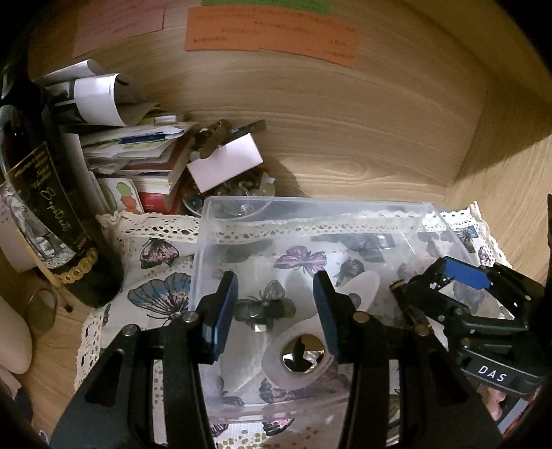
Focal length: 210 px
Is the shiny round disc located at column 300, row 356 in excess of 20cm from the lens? No.
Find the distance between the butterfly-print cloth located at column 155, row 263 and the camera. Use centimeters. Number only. 19
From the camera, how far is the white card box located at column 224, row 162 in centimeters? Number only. 20
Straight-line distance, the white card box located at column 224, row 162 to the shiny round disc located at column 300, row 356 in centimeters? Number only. 18
